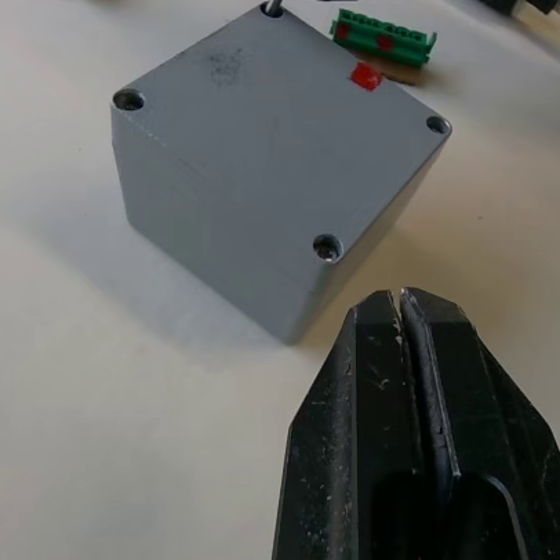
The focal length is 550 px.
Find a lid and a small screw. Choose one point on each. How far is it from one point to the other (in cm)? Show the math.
Lid: at (273, 131), depth ≈ 15.3 cm
Small screw: at (271, 2), depth ≈ 17.7 cm
Offset across the image ≈ 4.9 cm
Depth offset = 17.7 - 15.3 = 2.4 cm
Distance = sqrt(offset across the image^2 + depth offset^2) = sqrt(4.9^2 + 2.4^2) = 5.5 cm
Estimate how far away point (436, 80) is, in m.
0.269
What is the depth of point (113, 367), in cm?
16.4
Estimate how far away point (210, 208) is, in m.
0.148
